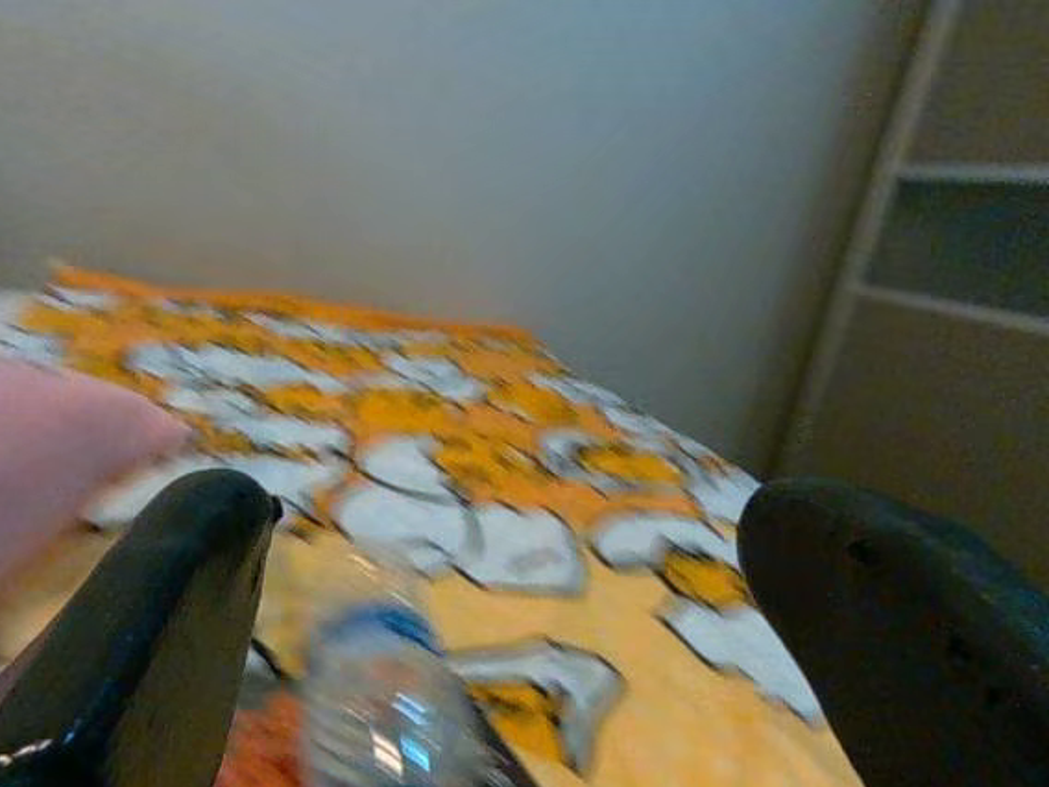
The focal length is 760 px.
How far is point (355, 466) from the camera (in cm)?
66.4
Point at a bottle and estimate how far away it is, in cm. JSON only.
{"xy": [394, 756], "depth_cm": 23.9}
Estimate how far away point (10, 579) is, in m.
0.312
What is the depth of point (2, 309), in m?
0.976
